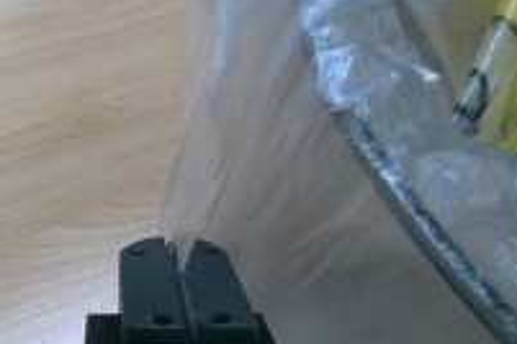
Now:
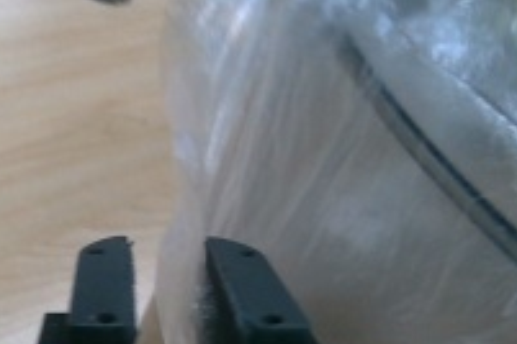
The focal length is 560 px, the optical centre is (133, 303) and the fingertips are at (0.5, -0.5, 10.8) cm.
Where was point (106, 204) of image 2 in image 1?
[80, 200]
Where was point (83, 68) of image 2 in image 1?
[57, 54]
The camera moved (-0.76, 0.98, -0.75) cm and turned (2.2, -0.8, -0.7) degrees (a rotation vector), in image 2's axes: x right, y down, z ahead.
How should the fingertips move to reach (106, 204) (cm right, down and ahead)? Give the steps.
Match in image 1: (80, 200)
Lens distortion: small
Without the rotation = (80, 200) rotated by (-2.2, 0.8, 0.7) degrees = (89, 222)
Shift in y = 222 - 204 = 18 px
Pixels from centre = 222 - 303 = -81 px
Depth = (focal length * move down - pixels from centre * move ahead) / shift = (560 * 0.98 - (-81) * (-0.75)) / 18 = (548.8 - 60.75) / 18 = 488.05 / 18 = 27.1 cm
Right of the camera = (x - centre x) * depth / focal length = (106 - 133) * 27.1 / 560 = -1.3 cm
Down from the camera = (y - centre y) * depth / focal length = (204 - 303) * 27.1 / 560 = -4.8 cm
From the fingertips = (right, down, depth) - fingertips = (-1.3, -4.8, 27.1) - (0.5, -0.5, 10.8) = (-1.8, -4.3, 16.3) cm
If I closed now, would that point be between the fingertips? no
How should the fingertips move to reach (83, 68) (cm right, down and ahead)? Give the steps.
Match in image 1: (57, 54)
Lens distortion: small
Without the rotation = (57, 54) rotated by (-2.2, 0.8, 0.7) degrees = (69, 79)
Shift in x = 69 - 83 = -14 px
Pixels from centre = 69 - 133 = -64 px
Depth = (focal length * move right - pixels from centre * move ahead) / shift = (560 * (-0.76) - (-64) * (-0.75)) / (-14) = (-425.6 - 48) / (-14) = -473.6 / (-14) = 33.8 cm
Right of the camera = (x - centre x) * depth / focal length = (83 - 133) * 33.8 / 560 = -3.0 cm
Down from the camera = (y - centre y) * depth / focal length = (68 - 303) * 33.8 / 560 = -14.2 cm
From the fingertips = (right, down, depth) - fingertips = (-3.0, -14.2, 33.8) - (0.5, -0.5, 10.8) = (-3.5, -13.7, 23.0) cm
If I closed now, would that point be between the fingertips? no
